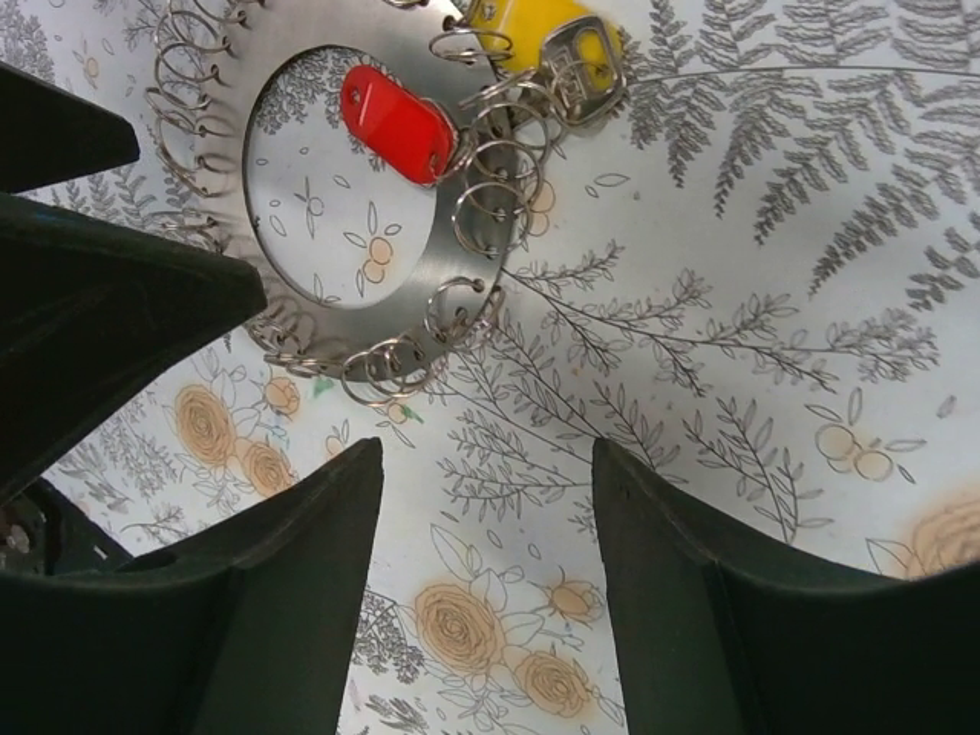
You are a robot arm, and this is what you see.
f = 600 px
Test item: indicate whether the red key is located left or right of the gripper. Left.
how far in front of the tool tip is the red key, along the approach Roughly 10 cm.
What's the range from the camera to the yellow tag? Roughly 16 cm.
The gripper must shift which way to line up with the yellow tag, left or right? Right.
